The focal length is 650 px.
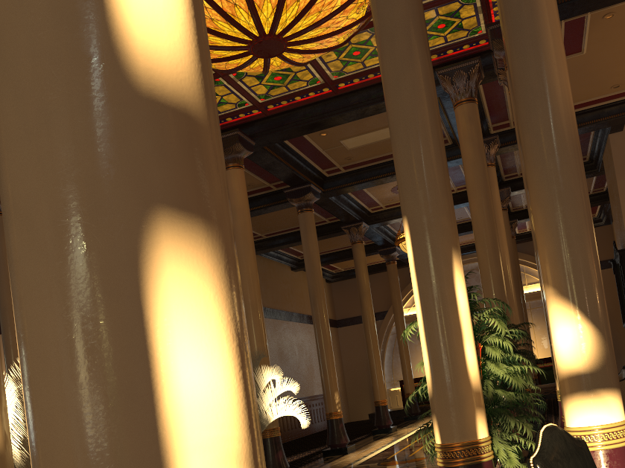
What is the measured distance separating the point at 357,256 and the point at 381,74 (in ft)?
44.8

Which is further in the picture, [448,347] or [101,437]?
[448,347]

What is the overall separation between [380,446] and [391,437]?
194 centimetres

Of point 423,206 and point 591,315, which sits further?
point 423,206

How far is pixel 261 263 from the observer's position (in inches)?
831

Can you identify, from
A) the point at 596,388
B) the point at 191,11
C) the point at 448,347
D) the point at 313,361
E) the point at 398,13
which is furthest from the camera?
the point at 313,361

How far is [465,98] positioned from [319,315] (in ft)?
18.8

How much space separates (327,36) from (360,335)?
1949 cm

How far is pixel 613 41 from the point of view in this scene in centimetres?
1086

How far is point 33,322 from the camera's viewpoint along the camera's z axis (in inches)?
36.0

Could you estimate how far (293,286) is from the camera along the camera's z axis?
923 inches

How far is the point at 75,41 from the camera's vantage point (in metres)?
0.98

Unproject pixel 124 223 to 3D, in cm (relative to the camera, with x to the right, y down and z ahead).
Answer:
(-26, -1, 92)

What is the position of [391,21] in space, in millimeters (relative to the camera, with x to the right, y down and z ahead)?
(505, -1377, 4583)

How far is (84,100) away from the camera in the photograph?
957 mm

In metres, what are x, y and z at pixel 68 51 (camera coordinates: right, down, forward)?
(-0.34, -0.24, 0.97)

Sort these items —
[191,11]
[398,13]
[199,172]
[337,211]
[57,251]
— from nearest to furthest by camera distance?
1. [57,251]
2. [199,172]
3. [191,11]
4. [398,13]
5. [337,211]

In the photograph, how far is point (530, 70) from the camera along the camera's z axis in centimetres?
420

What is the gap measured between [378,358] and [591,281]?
13976 mm

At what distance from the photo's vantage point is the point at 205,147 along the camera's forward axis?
104 cm

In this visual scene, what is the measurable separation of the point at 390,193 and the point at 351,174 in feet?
7.85

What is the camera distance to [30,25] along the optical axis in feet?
3.25

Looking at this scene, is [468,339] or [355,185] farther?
[355,185]
